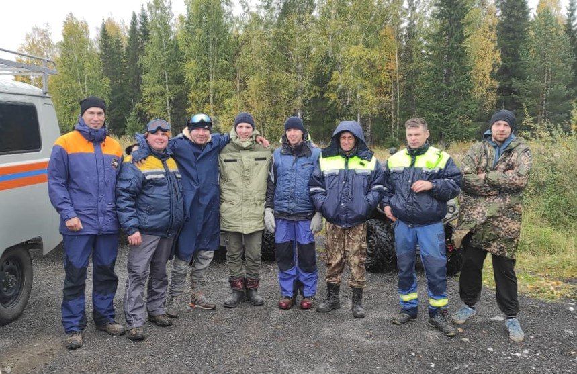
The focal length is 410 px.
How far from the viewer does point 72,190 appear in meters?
3.61

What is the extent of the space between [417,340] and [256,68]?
21.2 meters

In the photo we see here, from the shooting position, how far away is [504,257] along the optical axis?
12.6 feet

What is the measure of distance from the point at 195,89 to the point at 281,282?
78.8 ft

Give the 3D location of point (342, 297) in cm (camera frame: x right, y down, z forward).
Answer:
(65, 132, 488)

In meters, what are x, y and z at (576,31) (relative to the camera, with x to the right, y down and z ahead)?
(23.82, -12.88, 33.81)

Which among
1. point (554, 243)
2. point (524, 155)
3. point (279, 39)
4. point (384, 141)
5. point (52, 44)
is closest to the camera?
point (524, 155)

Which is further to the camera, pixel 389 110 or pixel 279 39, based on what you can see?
pixel 389 110

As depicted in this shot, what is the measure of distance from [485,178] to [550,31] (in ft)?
102

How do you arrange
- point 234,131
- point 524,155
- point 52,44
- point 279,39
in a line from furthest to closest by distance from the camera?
point 52,44
point 279,39
point 234,131
point 524,155

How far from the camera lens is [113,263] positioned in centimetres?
385

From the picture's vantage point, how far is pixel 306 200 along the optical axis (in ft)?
14.4

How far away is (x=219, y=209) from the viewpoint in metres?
4.50

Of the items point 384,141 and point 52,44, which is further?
point 52,44

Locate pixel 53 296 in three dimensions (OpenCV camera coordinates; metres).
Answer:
(-2.81, 1.31, 4.88)

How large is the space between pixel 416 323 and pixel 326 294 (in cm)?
112

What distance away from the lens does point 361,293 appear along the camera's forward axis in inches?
172

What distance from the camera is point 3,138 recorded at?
4.07 m

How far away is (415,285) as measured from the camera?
13.8ft

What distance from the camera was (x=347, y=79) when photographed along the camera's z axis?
21.7 m

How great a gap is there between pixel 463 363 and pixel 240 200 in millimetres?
2603

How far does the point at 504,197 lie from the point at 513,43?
29.7 metres

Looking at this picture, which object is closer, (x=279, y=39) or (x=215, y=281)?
(x=215, y=281)
